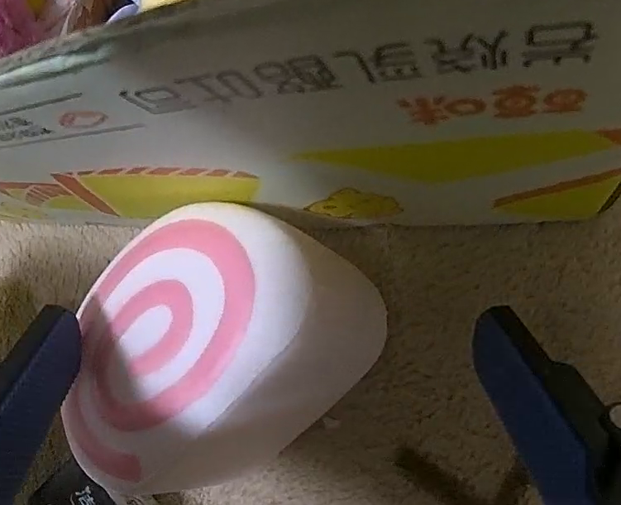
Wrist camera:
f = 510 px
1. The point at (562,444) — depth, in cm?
About 7.5 cm.
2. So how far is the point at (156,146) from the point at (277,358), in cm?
About 4.6 cm.
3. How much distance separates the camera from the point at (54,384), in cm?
About 9.7 cm.
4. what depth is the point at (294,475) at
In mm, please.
About 141 mm.
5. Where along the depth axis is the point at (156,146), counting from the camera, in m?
About 0.080 m.
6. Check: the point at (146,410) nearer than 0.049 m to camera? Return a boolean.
False
